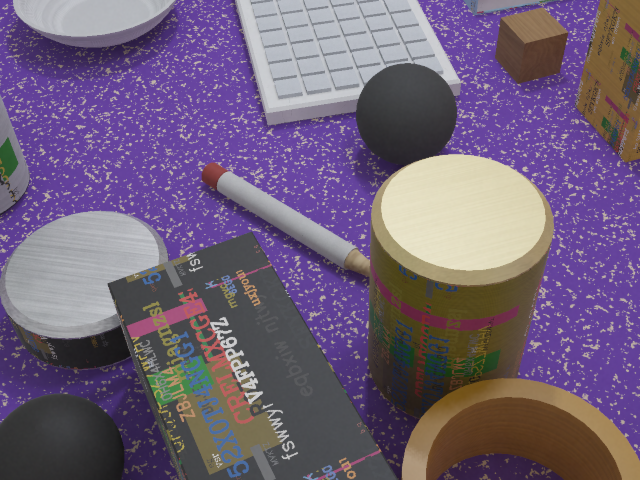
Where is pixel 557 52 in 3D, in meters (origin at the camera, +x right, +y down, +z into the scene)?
(0.159, -0.126, 0.570)

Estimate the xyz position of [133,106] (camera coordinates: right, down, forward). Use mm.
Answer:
(-126, -90, 573)

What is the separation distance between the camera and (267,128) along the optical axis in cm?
55.3

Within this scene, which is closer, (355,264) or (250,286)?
(250,286)

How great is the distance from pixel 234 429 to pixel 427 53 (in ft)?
1.10

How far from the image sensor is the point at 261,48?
59.0cm

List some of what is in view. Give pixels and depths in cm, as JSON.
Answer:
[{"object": "cube", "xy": [531, 45], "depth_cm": 55.7}, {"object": "can", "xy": [452, 276], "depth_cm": 32.4}]

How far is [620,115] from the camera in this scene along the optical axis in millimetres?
512

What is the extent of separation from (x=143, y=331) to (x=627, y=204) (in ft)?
0.97

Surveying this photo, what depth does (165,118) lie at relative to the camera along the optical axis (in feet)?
1.85

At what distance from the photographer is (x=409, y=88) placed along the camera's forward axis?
483 mm

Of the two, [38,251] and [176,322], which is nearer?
[176,322]

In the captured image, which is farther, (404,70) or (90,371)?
(404,70)

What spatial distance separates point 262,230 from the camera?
0.49 meters

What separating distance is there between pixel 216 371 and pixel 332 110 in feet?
0.84

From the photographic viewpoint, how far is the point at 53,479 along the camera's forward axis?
13.26 inches

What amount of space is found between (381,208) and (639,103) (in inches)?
8.86

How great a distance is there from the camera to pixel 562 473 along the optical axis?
38.0cm
